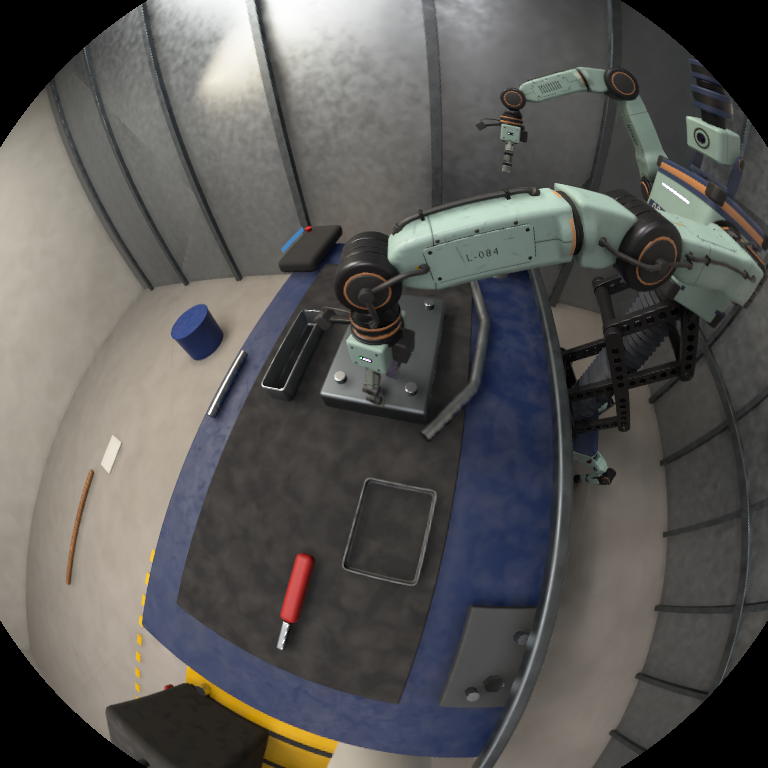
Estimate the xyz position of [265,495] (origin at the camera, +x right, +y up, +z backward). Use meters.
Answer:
(-0.215, -0.202, -0.432)

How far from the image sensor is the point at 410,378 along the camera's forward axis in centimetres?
48.6

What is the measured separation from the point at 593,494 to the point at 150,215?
4.325 metres

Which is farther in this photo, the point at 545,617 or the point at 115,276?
the point at 115,276

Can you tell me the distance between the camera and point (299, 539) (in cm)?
38.8

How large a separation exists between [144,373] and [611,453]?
361.2 centimetres

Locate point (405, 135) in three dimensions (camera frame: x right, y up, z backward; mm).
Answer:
(123, 1422, -1092)

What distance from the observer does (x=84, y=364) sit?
6.623 ft

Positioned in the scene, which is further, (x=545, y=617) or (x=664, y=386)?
(x=664, y=386)

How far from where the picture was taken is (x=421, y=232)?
0.214 meters

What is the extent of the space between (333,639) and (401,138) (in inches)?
79.00

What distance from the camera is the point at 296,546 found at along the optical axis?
1.251ft

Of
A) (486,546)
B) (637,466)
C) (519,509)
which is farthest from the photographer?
(637,466)

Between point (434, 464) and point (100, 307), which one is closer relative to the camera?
point (434, 464)

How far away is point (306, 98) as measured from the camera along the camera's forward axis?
36.11 inches

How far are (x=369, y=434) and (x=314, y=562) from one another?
245mm

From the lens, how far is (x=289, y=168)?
1.309m

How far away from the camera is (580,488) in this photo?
108.1 cm

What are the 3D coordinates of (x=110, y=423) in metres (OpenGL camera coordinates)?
(-2.495, -0.360, -1.560)

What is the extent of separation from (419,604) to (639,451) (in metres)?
1.707

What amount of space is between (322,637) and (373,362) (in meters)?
0.444

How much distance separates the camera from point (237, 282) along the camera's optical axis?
7.614ft

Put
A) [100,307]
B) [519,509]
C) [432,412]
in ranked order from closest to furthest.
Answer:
[519,509], [432,412], [100,307]
